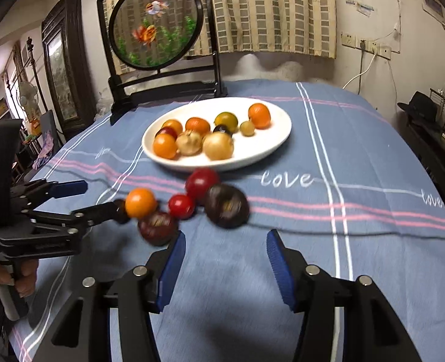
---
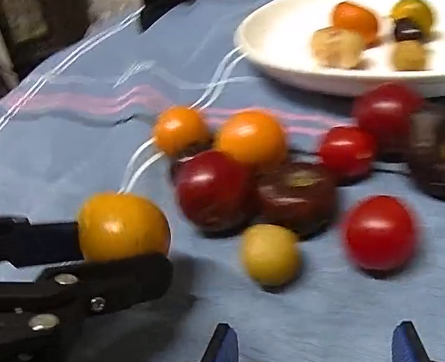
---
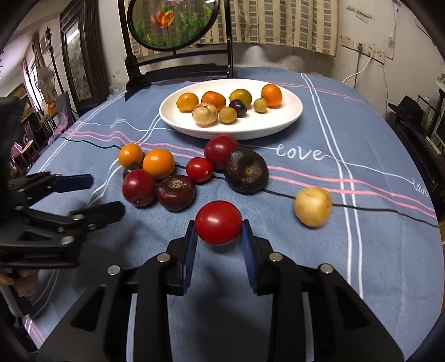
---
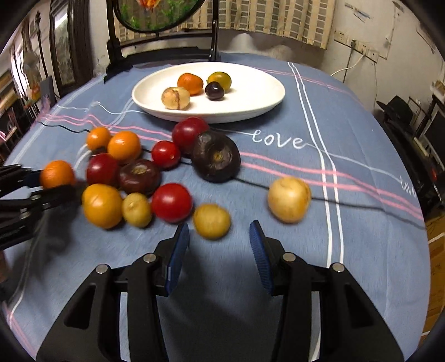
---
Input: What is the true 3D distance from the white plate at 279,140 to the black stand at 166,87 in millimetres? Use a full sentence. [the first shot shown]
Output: The white plate at 279,140 and the black stand at 166,87 are 408 millimetres apart.
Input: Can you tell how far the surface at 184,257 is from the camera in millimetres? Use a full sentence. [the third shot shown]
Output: The estimated depth of the surface at 184,257 from the camera is 80 millimetres.
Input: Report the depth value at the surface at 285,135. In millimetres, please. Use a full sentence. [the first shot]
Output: The z-distance from the camera to the surface at 285,135 is 252 millimetres.
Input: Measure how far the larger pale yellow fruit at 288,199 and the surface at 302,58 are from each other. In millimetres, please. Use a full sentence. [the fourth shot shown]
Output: The larger pale yellow fruit at 288,199 and the surface at 302,58 are 1086 millimetres apart.
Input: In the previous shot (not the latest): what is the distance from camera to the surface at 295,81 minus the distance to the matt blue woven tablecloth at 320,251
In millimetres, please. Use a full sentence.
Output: From the camera, the surface at 295,81 is more distant than the matt blue woven tablecloth at 320,251 by 267 millimetres.
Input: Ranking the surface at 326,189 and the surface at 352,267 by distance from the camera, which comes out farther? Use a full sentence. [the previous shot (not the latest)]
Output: Of the surface at 326,189 and the surface at 352,267, the more remote from the camera is the surface at 326,189.
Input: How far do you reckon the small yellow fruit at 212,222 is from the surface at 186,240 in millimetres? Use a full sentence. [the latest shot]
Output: Measured in 3D, the distance from the small yellow fruit at 212,222 to the surface at 186,240 is 22 millimetres.
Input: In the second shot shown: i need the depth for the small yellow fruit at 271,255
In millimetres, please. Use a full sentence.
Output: The z-distance from the camera to the small yellow fruit at 271,255 is 159 millimetres.
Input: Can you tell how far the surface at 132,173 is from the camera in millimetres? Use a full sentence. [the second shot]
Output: By my estimate, the surface at 132,173 is 265 millimetres from the camera.
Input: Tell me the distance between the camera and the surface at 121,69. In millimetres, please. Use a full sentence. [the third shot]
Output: The surface at 121,69 appears at a camera distance of 1112 millimetres.
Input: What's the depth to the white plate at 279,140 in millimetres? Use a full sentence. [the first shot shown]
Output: The white plate at 279,140 appears at a camera distance of 248 millimetres.
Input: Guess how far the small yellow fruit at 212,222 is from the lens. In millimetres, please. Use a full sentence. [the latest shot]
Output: The small yellow fruit at 212,222 sits 118 millimetres from the camera.
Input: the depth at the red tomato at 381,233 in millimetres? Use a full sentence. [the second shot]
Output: Along the camera's viewing axis, the red tomato at 381,233 is 146 millimetres out.
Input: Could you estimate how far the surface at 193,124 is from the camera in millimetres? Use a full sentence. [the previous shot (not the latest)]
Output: The surface at 193,124 has a depth from the camera of 273 millimetres.
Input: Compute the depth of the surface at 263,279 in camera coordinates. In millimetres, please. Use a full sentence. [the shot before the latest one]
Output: By my estimate, the surface at 263,279 is 67 millimetres from the camera.
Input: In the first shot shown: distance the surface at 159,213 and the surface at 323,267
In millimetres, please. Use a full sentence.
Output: The distance separating the surface at 159,213 and the surface at 323,267 is roughly 176 millimetres.
